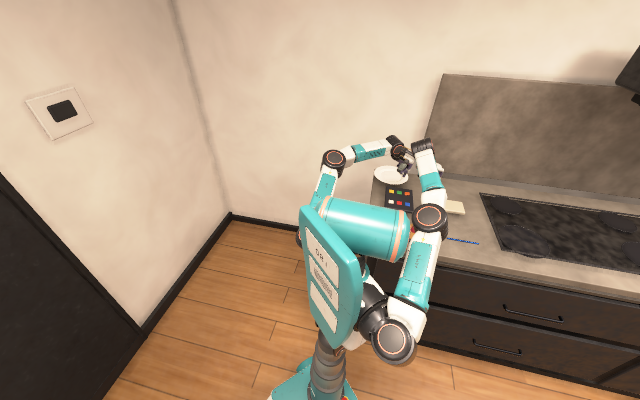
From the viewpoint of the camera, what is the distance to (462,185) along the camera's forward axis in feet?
5.420

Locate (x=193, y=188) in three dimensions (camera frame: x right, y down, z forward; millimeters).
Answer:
(-1005, -91, 2064)

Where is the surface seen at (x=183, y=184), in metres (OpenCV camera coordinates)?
(-1.022, -0.116, 1.944)

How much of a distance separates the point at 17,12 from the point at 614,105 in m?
2.655

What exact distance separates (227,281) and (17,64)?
1.690 metres

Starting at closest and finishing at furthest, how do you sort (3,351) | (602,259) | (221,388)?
(3,351)
(602,259)
(221,388)

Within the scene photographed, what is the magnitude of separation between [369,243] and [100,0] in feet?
5.376

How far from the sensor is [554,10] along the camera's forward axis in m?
1.223

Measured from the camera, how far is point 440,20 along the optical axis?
1.341 m

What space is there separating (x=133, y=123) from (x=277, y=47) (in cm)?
94.9

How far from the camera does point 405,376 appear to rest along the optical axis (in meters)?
1.628

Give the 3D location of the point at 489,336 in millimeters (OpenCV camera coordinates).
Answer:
(972, 783, 1489)

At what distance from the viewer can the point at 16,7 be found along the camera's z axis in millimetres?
940

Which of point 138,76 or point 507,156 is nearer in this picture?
point 138,76

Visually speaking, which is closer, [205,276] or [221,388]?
[221,388]

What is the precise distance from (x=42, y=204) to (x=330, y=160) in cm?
124.4

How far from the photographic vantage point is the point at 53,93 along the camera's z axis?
1.078m

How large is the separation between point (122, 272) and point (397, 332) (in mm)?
1662

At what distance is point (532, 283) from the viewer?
1.171 m

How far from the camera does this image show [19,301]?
105.8 centimetres

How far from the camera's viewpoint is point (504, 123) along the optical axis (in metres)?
1.509

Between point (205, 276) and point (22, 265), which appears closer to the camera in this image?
point (22, 265)

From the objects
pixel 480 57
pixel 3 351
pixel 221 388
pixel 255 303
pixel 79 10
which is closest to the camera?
pixel 3 351
